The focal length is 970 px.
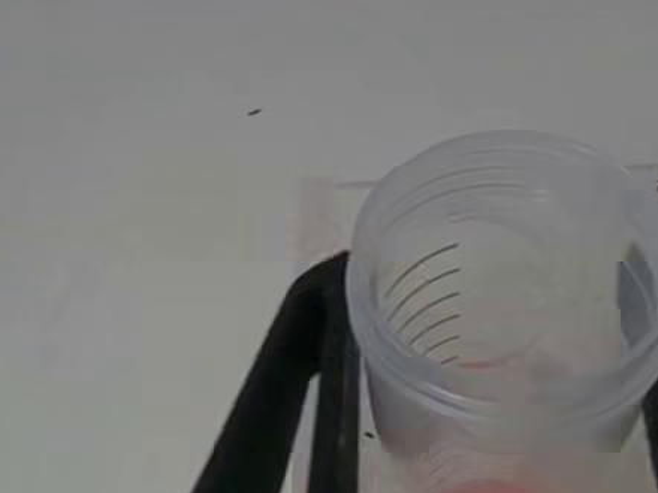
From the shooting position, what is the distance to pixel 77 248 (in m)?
0.261

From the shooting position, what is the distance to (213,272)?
25.1cm

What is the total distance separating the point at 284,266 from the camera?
0.249 metres

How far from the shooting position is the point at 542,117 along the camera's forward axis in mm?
275

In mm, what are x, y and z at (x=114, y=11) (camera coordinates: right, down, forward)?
(-68, -75, 324)

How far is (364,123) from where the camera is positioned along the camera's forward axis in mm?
280

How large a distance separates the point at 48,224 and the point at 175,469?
8.5cm

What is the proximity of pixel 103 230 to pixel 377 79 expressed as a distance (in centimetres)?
9.1

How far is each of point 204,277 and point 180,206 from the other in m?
0.026

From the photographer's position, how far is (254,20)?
1.029ft

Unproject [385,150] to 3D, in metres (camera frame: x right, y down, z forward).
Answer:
(0.017, -0.027, 0.273)

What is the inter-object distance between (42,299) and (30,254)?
16 millimetres

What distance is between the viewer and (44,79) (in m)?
0.305

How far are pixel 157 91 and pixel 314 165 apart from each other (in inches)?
2.29

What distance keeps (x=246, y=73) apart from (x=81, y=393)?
0.374ft

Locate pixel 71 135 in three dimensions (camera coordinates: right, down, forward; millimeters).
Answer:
(-73, -31, 289)

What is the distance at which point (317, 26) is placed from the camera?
309 millimetres

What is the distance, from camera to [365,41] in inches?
11.92

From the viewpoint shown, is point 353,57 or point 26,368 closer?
point 26,368
